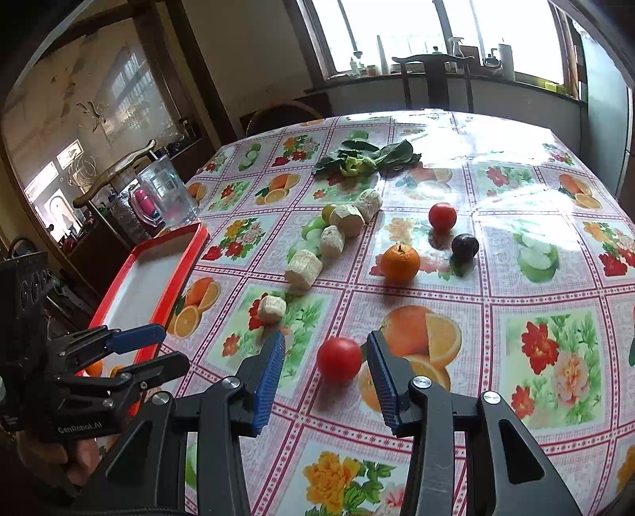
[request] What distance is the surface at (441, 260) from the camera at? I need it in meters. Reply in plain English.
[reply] The estimated depth of the surface at (441, 260) from the camera is 0.214m.
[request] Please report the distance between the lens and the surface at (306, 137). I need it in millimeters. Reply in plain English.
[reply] In this image, the depth of the surface at (306, 137) is roughly 460mm.
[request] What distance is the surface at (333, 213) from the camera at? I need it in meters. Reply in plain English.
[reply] The distance from the camera to the surface at (333, 213) is 0.261m.
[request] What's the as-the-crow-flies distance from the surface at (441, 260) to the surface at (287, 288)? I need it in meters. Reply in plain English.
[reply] The estimated distance from the surface at (287, 288) to the surface at (441, 260) is 0.154m.
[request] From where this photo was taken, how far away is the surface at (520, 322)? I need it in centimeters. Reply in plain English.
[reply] The surface at (520, 322) appears at a camera distance of 14.6cm.
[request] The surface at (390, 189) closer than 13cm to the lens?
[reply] no
